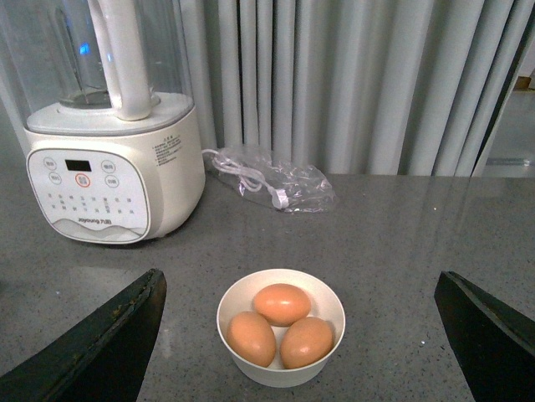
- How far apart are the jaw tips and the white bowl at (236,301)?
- From the fingertips, the distance to the white bowl at (236,301) comes to 25.0 centimeters.
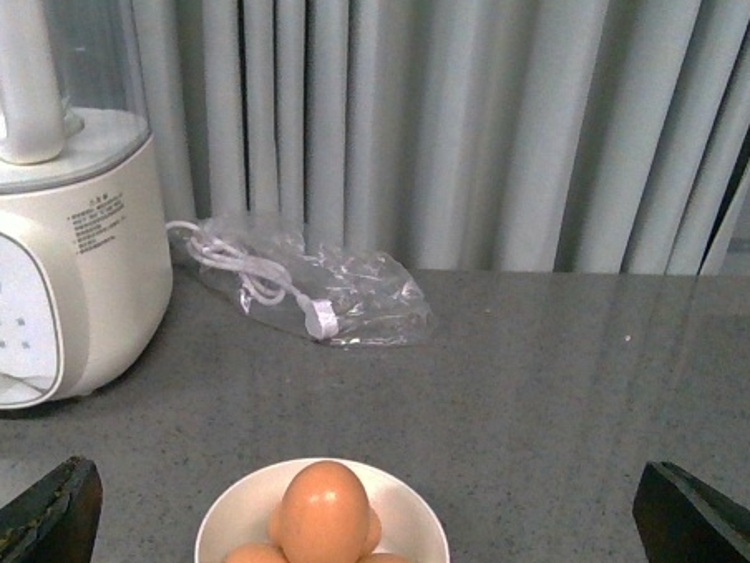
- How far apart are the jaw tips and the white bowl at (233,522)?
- From the fingertips, the distance to the white bowl at (233,522) comes to 25.2 centimeters.
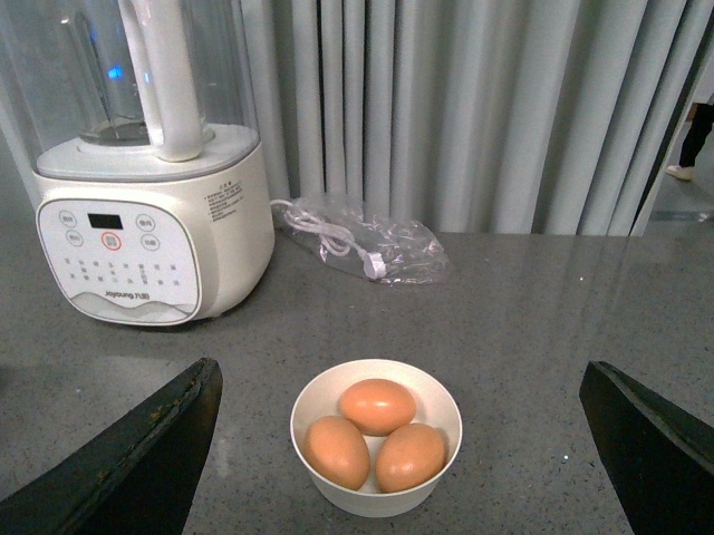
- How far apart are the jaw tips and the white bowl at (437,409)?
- From the fingertips, the distance to the white bowl at (437,409) comes to 24.9 centimeters.
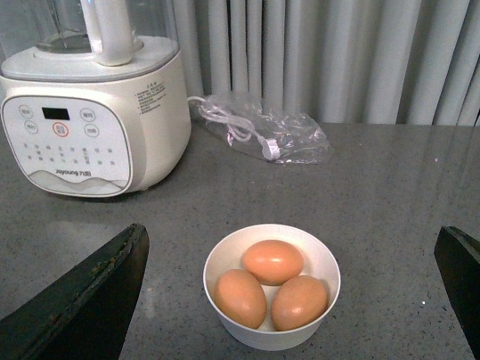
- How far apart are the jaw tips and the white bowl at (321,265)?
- From the fingertips, the distance to the white bowl at (321,265) comes to 24.8 centimeters.
